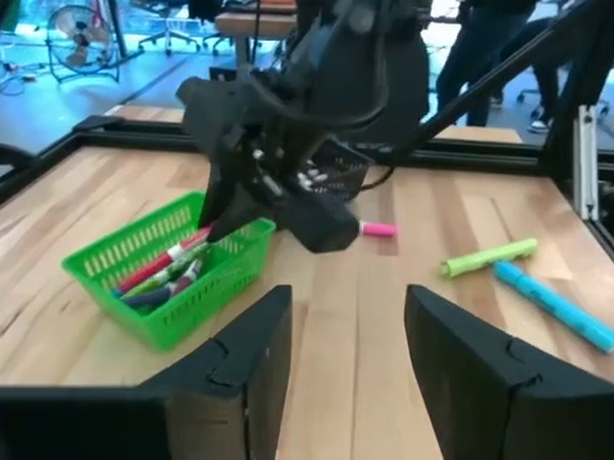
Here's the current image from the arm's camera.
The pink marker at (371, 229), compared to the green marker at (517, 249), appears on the left side in the image.
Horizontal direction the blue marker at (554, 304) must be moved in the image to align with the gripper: left.
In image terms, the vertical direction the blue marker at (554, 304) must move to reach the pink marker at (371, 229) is up.
